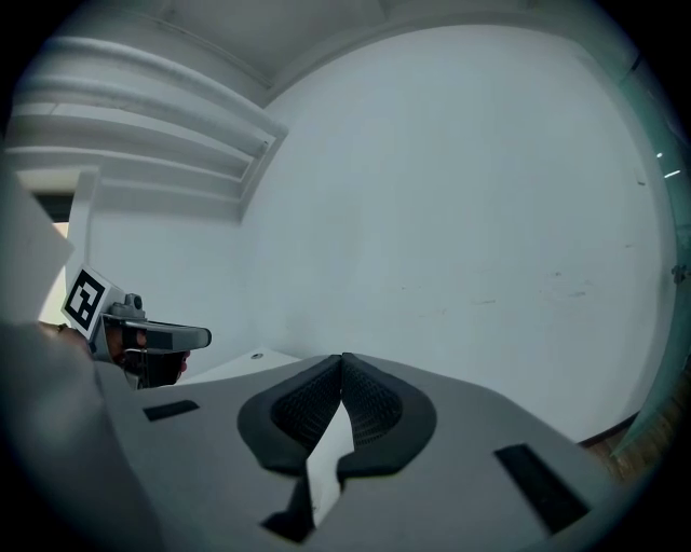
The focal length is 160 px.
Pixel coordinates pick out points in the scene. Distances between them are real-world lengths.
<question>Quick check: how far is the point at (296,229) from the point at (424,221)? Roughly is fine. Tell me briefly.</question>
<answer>They're about 52 cm apart.</answer>
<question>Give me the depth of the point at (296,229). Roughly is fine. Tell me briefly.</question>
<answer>69 cm from the camera.</answer>
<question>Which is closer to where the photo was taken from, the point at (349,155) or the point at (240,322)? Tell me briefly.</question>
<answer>Going with the point at (349,155).</answer>
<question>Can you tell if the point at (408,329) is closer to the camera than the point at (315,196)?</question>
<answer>Yes</answer>
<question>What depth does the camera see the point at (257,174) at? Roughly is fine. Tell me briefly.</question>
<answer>The point at (257,174) sits about 81 cm away.</answer>
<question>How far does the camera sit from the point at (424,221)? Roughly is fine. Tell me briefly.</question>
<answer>Roughly 46 cm from the viewpoint.</answer>
